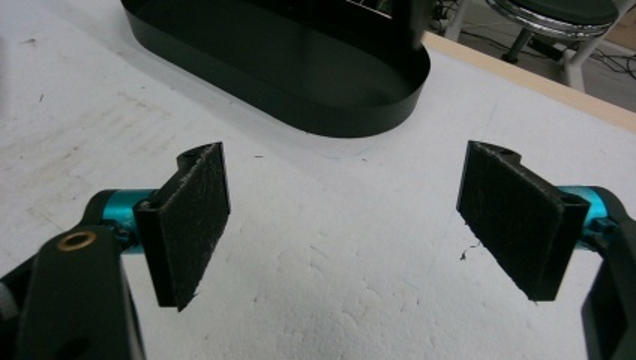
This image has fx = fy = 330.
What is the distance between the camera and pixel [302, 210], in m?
0.203 metres
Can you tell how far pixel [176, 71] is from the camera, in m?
0.274 metres
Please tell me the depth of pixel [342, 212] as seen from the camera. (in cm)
20.6 centimetres
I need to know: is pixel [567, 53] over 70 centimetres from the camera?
yes
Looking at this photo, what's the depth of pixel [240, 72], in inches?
9.4 inches
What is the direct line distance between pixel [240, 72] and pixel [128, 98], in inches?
3.6 inches
